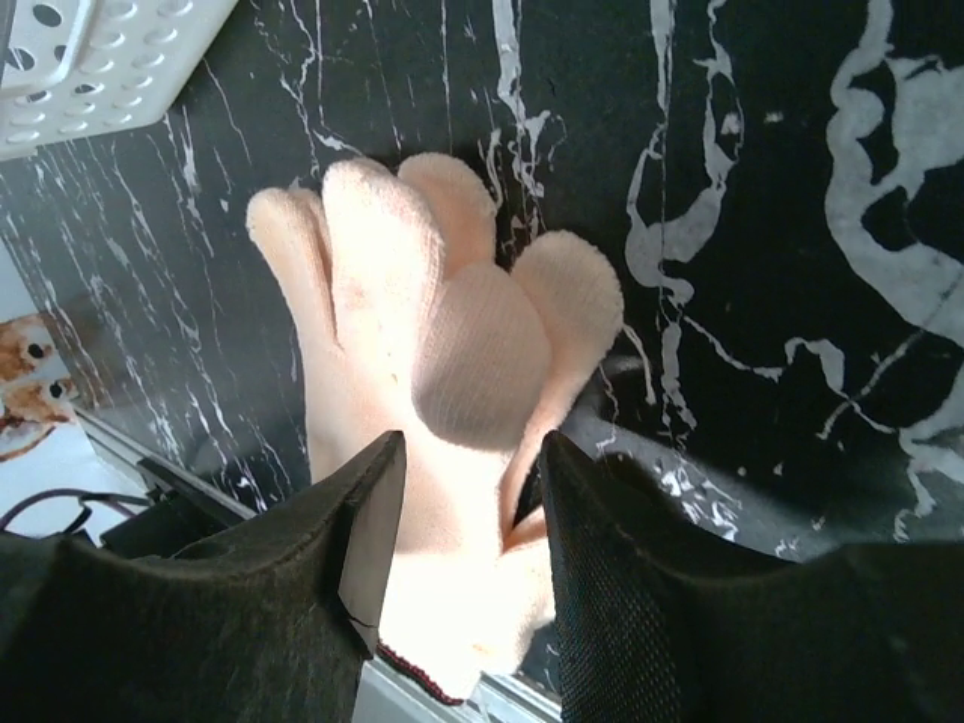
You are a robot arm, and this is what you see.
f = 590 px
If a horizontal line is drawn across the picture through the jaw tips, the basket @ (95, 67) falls above it.
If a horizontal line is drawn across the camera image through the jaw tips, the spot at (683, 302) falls above it.
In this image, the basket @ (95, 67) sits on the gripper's left.
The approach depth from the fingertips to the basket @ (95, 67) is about 10.0 cm.
